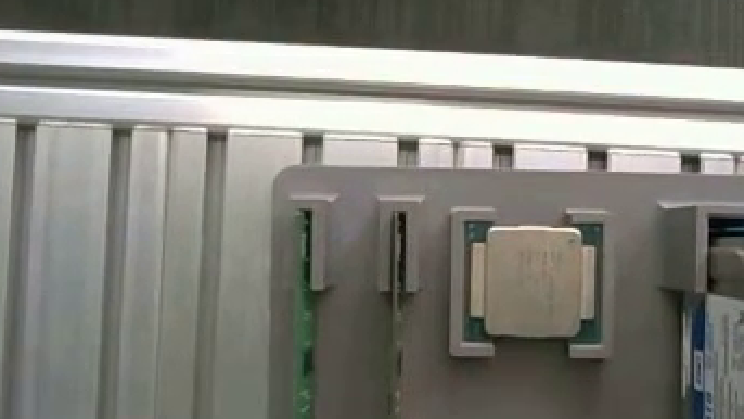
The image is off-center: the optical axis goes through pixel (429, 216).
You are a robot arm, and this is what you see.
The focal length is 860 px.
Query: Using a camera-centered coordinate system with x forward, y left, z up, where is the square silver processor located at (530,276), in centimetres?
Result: 33.6, -3.9, -2.4
